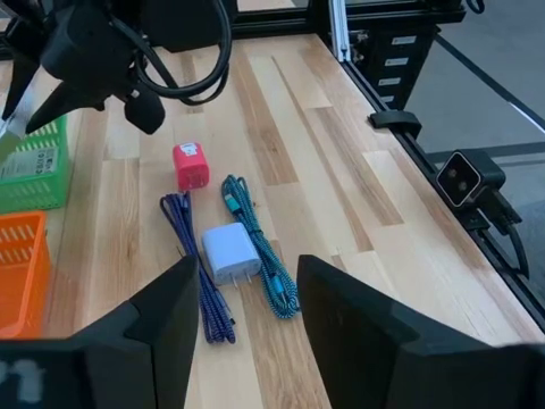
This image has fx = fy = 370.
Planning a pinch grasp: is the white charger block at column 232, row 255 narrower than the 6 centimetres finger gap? yes
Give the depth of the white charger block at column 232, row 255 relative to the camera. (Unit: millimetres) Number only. 317
